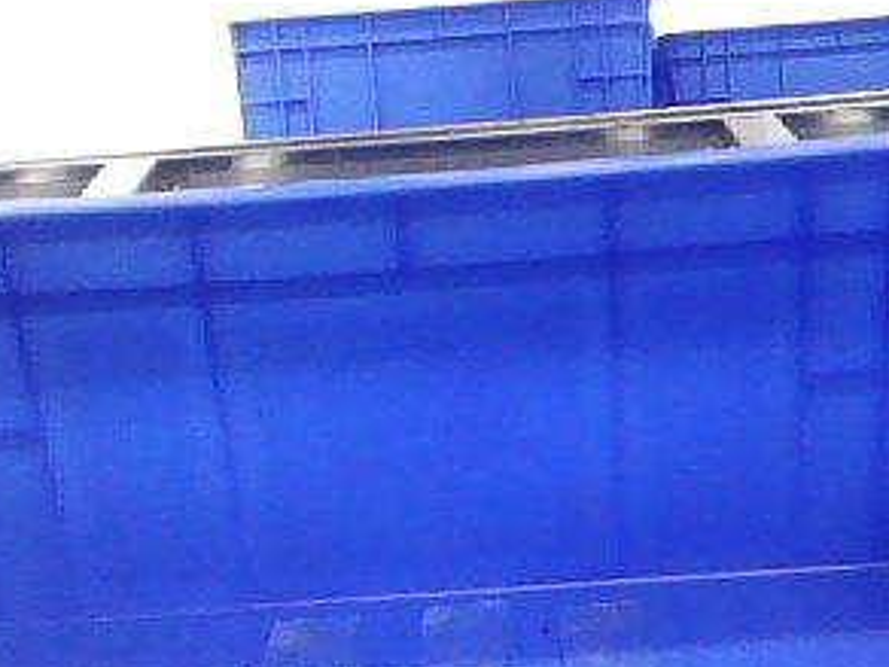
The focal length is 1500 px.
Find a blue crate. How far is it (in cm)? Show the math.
Location: (570, 53)
Edge pixels: (238, 80), (648, 49)
Size in the image = sqrt((648 - 238)^2 + (80 - 49)^2) = 411 px
True size: about 42.8 cm
Depth = focal length * true size / size in the image = 1500 * 42.8 / 411 = 156.2 cm
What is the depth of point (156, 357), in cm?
51.9
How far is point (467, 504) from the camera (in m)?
0.541
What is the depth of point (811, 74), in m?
1.914
